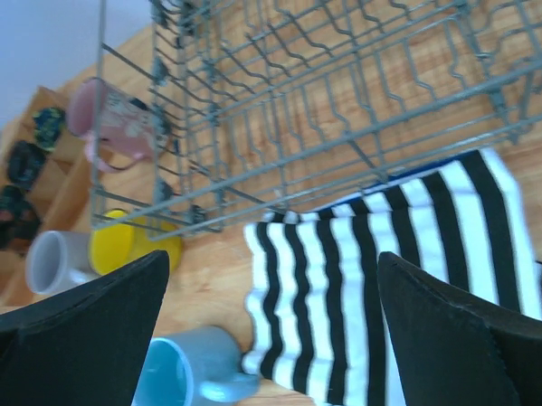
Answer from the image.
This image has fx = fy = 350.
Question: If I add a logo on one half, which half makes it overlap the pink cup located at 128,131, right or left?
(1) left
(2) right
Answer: 1

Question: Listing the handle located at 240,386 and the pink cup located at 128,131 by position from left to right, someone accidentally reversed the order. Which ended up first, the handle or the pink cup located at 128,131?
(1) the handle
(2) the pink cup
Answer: 1

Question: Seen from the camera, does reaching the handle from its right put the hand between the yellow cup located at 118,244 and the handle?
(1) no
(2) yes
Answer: 1

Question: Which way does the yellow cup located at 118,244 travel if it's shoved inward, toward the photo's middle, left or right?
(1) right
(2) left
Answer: 1

